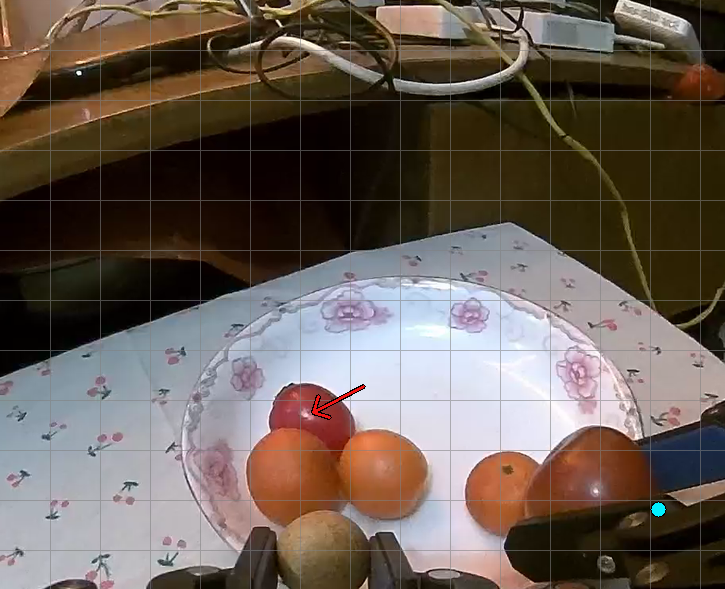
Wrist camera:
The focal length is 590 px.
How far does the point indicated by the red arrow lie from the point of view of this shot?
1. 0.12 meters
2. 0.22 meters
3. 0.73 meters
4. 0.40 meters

2. 0.22 meters

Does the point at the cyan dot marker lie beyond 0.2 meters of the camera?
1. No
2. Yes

1. No

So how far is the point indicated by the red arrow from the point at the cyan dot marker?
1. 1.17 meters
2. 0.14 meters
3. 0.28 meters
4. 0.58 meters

2. 0.14 meters

